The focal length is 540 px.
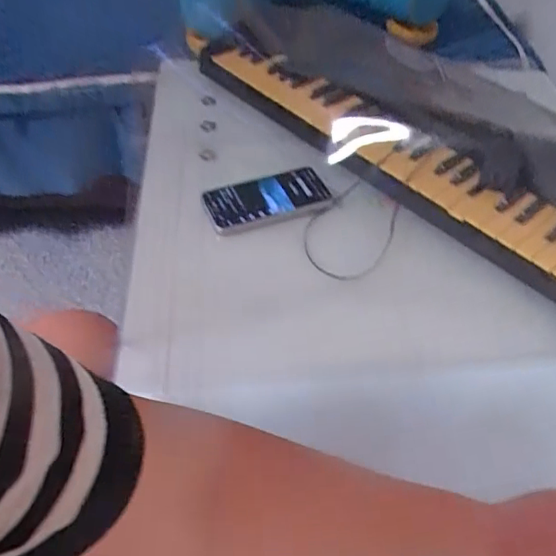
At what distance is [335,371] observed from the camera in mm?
555

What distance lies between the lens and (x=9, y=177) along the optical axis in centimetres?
104.3

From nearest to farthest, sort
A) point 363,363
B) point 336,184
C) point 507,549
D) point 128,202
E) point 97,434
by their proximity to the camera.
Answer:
point 97,434, point 507,549, point 363,363, point 336,184, point 128,202

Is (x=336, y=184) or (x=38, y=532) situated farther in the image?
(x=336, y=184)

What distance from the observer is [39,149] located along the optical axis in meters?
1.035

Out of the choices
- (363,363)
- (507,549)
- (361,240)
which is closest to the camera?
(507,549)

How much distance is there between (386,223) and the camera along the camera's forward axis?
67.0 centimetres

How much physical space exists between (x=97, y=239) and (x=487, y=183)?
0.849 meters

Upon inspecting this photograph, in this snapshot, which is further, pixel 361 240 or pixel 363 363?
pixel 361 240

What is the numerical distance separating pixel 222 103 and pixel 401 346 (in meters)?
0.492

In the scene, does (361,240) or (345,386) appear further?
(361,240)

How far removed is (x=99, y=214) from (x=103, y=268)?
0.441 ft

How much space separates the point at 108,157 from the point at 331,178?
51.6 centimetres

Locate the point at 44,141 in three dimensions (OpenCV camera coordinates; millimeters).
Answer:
(-446, -260, 1023)

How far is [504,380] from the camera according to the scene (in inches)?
22.16

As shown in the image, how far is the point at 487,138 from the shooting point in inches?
27.35

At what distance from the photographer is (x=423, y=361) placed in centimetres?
55.8

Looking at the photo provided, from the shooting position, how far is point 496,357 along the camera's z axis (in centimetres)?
55.9

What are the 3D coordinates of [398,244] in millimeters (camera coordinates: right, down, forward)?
(146, -40, 650)

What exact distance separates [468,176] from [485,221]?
0.068 m

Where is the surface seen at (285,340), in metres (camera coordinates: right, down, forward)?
(0.007, 0.065, 0.563)

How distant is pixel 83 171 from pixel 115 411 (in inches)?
35.65

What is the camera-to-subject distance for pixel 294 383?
55.4cm
